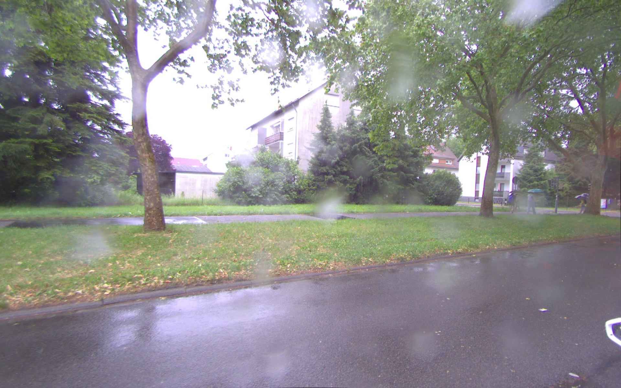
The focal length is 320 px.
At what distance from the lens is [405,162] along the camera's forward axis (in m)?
34.4

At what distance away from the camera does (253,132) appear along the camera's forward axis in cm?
4925

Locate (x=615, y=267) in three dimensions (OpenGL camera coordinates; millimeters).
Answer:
(6364, -1446, -6692)

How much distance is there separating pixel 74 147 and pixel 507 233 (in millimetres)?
21360

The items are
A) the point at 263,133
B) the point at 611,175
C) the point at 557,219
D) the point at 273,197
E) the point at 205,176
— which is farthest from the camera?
the point at 611,175

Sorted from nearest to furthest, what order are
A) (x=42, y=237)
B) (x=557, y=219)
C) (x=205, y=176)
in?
(x=42, y=237) < (x=557, y=219) < (x=205, y=176)

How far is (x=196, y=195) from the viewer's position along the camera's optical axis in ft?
77.1

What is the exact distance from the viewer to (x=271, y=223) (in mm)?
10163

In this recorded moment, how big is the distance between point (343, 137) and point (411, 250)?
81.1 feet

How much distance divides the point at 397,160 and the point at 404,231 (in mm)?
24141

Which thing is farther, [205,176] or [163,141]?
[163,141]

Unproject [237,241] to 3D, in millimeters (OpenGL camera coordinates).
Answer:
(-1737, -1003, -7382)

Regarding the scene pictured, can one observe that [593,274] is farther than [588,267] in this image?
No

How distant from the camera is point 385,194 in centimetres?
3308

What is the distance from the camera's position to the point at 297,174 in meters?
29.2

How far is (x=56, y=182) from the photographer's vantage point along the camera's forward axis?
18.9 metres

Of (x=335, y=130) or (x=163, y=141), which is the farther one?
(x=163, y=141)

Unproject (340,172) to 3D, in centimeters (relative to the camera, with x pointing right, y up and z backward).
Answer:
(265, 221, -3038)

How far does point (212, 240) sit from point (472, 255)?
663 cm

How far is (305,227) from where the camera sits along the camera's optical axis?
986cm

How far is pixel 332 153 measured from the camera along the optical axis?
1189 inches

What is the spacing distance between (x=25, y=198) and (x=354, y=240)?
19750mm

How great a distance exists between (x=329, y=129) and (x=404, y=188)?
10.2 meters
